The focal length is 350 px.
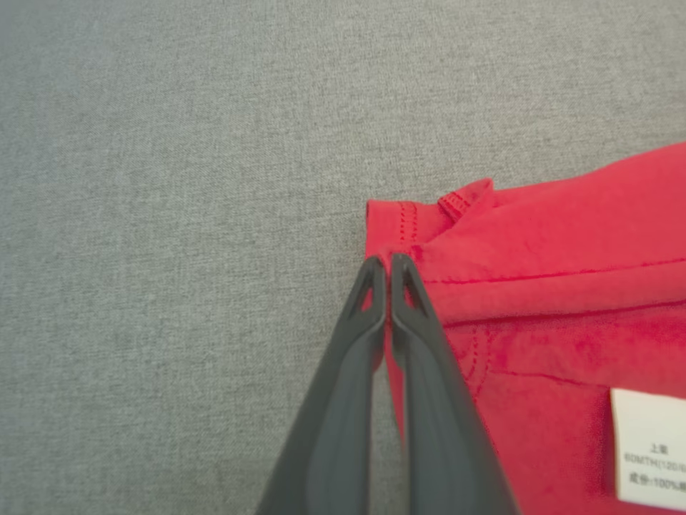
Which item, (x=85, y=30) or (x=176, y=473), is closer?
(x=176, y=473)

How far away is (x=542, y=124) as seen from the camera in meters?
0.143

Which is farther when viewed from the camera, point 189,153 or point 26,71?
point 26,71

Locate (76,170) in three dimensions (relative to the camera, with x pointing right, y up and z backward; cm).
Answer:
(-12.9, 4.2, -17.6)

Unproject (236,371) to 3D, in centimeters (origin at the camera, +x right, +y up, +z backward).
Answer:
(-3.9, -4.2, -13.5)

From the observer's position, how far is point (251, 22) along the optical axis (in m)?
0.190

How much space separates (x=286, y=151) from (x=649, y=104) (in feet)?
0.542

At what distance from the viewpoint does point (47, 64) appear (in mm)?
212

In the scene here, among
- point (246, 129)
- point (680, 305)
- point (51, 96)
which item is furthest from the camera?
point (51, 96)

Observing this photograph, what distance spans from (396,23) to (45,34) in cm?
22.7

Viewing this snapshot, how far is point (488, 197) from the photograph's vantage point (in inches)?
5.10

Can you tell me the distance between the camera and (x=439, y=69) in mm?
160

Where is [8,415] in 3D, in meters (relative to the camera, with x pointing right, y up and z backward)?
(-0.132, -0.063, -0.144)

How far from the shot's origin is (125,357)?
143 millimetres

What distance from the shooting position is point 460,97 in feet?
0.502

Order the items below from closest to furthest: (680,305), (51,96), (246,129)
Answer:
1. (680,305)
2. (246,129)
3. (51,96)

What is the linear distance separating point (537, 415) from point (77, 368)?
6.79 inches

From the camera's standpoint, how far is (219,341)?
5.45 inches

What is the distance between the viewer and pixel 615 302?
0.356 feet

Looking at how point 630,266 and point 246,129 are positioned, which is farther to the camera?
point 246,129

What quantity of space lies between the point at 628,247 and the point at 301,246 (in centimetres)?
12.1

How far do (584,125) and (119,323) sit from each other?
0.212m

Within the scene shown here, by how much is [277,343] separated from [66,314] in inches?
3.61
